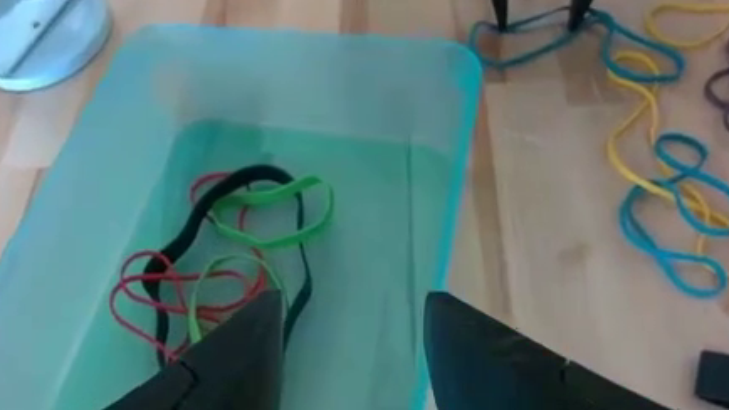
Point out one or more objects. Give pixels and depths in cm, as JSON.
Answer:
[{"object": "bin", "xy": [435, 148], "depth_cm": 30.7}]

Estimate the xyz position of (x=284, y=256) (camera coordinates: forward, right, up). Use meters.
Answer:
(0.278, -0.042, -0.026)

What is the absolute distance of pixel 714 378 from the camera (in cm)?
22.6

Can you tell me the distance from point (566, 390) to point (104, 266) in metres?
0.272

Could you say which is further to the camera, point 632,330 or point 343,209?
point 343,209

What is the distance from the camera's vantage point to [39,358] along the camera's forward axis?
0.256 metres

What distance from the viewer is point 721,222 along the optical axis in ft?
0.894

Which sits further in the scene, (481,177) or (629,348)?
(481,177)

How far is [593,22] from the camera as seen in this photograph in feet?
1.139

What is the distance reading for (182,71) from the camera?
303mm

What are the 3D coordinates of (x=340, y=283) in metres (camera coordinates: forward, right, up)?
(0.270, -0.013, -0.039)

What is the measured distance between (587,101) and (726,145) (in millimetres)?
69

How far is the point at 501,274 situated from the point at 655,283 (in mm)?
67

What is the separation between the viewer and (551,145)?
0.996ft

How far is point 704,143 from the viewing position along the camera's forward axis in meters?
0.297

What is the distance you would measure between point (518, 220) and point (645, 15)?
0.165 meters

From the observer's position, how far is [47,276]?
0.248 meters

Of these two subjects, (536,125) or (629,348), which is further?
(536,125)
